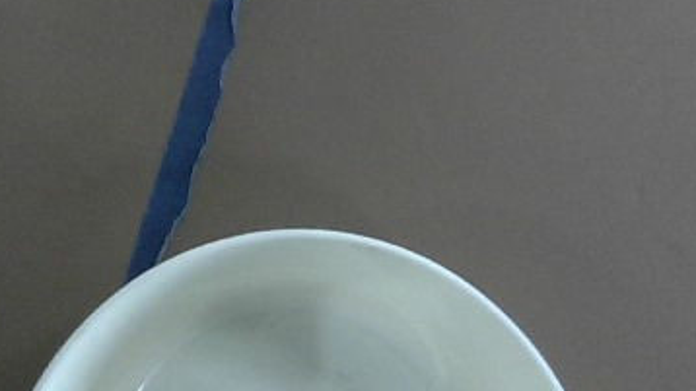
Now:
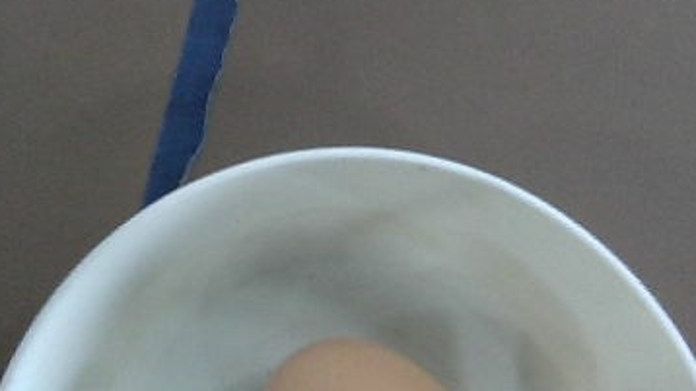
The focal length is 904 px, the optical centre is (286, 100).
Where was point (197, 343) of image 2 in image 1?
[173, 378]
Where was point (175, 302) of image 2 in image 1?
[158, 344]
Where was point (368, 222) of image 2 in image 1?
[323, 285]
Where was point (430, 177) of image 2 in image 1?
[378, 257]
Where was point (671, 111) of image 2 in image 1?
[574, 203]
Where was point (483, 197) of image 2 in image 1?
[418, 274]
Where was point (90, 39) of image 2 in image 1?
[94, 113]
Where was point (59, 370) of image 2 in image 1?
out of view
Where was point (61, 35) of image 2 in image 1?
[69, 108]
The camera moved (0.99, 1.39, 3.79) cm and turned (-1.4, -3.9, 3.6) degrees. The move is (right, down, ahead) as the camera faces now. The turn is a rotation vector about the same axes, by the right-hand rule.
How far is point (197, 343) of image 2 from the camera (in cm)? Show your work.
Same point in image 1: (173, 378)
Lens distortion: small
Corrected for the turn = (173, 378) rotated by (1.4, 3.9, -3.6) degrees = (252, 357)
Parallax in x = 252 - 197 = 55 px
Pixels from centre = 252 - 286 = -34 px
Depth = (focal length * move right - pixels from centre * move ahead) / parallax = (904 * 0.99 - (-34) * 3.79) / 55 = (894.96 - (-128.86)) / 55 = 1023.82 / 55 = 18.6 cm
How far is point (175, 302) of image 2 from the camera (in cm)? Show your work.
Same point in image 1: (158, 344)
Lens distortion: small
Corrected for the turn = (158, 344) rotated by (1.4, 3.9, -3.6) degrees = (235, 324)
Parallax in x = 235 - 175 = 60 px
Pixels from centre = 235 - 286 = -51 px
Depth = (focal length * move right - pixels from centre * move ahead) / parallax = (904 * 0.99 - (-51) * 3.79) / 60 = (894.96 - (-193.29)) / 60 = 1088.25 / 60 = 18.1 cm
